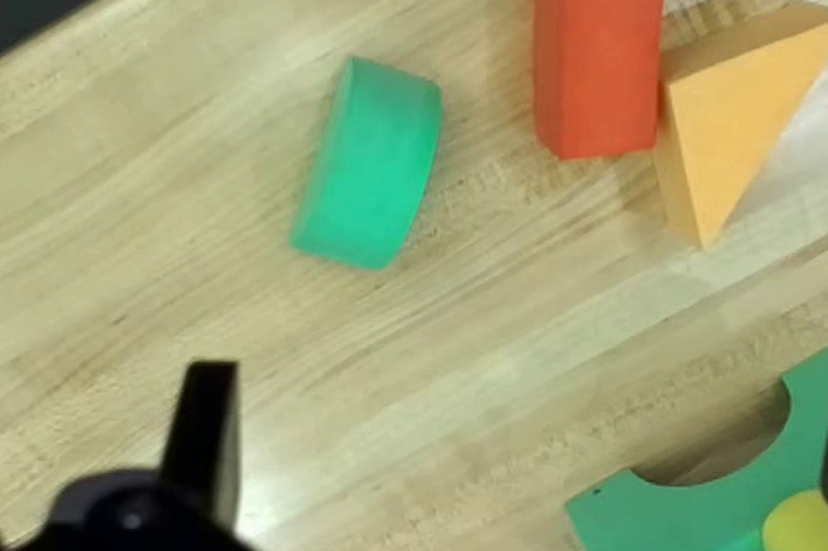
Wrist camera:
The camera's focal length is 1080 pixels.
### Treating the image as a 2D array with row 0 at the bottom, is the green half-round in a higher-numbered row than the red block at column 600, row 47?
no

### If the photo were rotated a quarter turn clockwise, would the tan wedge end up nearer the top or bottom?
bottom

### After turning the image a quarter turn clockwise, would the tan wedge sit below or above the green half-round?
below

### If a box is put right beside the green half-round on its left-hand side in the picture, is it horizontally closer to the red block at column 600, row 47 than the green half-round is?
no

### If you had to point to where the red block at column 600, row 47 is, would you point left or right of centre?
right

